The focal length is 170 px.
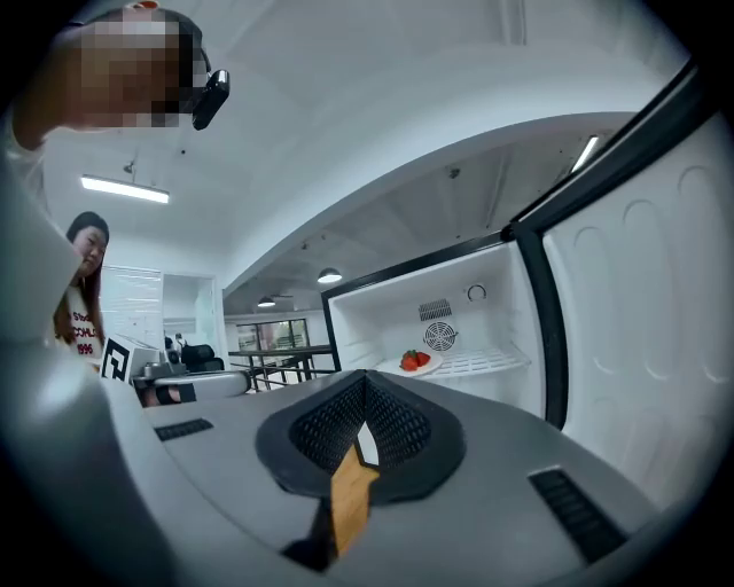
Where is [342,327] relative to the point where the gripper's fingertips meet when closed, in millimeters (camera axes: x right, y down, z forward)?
(-51, 36, 293)

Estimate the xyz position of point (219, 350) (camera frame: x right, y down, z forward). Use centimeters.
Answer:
(-256.9, 106.0, 239.6)

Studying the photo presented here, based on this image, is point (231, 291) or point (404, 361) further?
point (231, 291)

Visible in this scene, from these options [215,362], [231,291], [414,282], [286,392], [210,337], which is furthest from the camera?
[231,291]

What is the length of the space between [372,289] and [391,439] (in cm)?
27.4

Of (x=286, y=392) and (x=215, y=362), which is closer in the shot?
(x=286, y=392)

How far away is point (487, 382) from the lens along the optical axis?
38.3 cm

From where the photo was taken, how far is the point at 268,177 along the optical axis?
2.185 metres

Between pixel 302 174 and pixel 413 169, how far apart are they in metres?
1.342

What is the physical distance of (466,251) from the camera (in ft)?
0.824

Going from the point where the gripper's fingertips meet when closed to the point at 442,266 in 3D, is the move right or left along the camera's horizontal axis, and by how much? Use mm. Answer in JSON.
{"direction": "right", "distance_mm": 130}

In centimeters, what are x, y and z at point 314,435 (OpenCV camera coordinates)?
(-2.4, 6.6, 6.3)

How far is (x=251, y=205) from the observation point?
94.16 inches

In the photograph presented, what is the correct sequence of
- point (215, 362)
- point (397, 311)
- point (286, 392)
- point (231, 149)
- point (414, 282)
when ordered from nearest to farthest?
1. point (286, 392)
2. point (414, 282)
3. point (397, 311)
4. point (215, 362)
5. point (231, 149)

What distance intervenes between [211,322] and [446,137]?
13.205ft

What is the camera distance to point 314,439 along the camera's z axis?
0.062 meters

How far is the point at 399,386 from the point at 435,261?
233mm

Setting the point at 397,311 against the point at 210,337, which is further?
the point at 210,337

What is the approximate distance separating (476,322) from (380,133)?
171.1 centimetres

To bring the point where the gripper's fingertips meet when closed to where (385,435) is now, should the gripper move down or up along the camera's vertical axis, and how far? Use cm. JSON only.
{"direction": "down", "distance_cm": 2.7}

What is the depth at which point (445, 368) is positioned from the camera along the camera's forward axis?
31.8 centimetres

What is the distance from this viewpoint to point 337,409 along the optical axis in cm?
7.9

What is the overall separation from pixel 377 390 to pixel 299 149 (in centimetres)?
276.1

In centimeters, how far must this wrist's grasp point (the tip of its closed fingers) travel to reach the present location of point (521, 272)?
26.7

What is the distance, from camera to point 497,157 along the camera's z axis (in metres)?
1.936

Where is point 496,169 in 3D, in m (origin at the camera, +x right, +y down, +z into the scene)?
(2.177, -2.039, 2.178)

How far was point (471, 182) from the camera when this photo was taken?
99.09 inches
